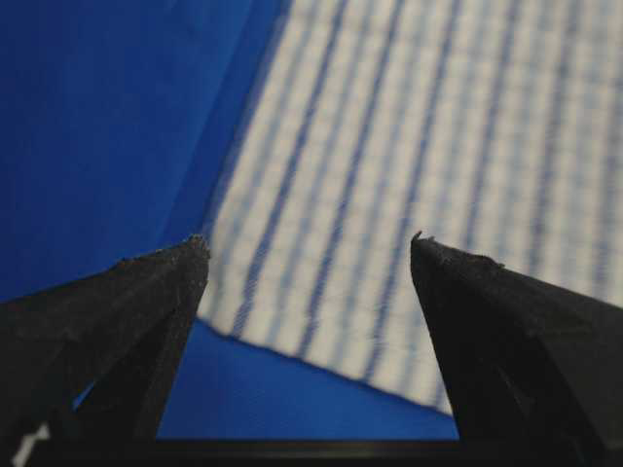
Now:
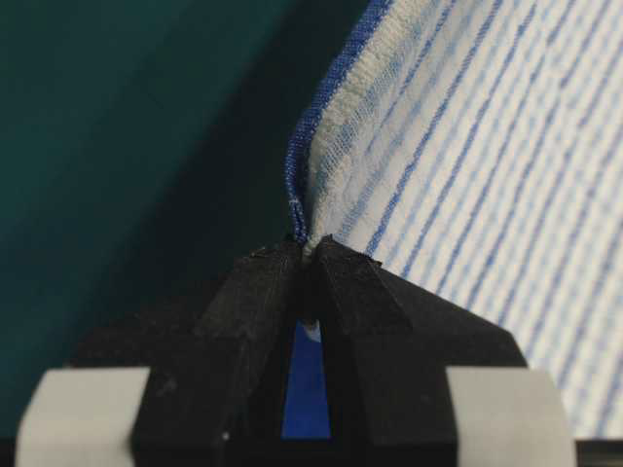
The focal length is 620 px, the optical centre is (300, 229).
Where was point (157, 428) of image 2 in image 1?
on the gripper
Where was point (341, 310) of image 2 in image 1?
on the gripper
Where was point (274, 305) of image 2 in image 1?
on the gripper
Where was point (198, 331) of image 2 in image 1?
on the gripper
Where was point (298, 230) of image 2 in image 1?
moved
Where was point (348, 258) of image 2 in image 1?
on the gripper
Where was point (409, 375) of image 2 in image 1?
on the gripper
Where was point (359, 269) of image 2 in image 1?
on the gripper
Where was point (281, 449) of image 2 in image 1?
on the gripper
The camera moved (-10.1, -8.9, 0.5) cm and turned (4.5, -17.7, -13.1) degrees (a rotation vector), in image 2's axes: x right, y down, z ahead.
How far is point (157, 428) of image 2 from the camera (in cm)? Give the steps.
In image 1: it moves with the camera, so can't triangulate
Estimated depth ~ 7.4 cm
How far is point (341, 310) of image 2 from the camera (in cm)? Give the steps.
In image 1: it moves with the camera, so can't triangulate
Estimated depth ~ 10.6 cm
